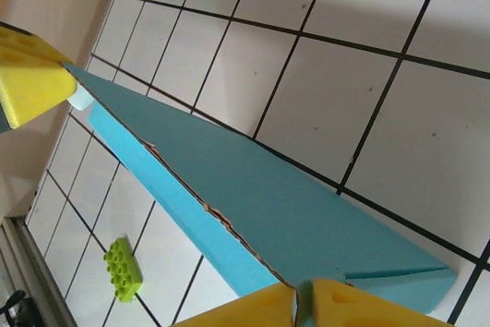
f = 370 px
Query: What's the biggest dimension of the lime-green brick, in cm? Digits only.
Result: 6.5
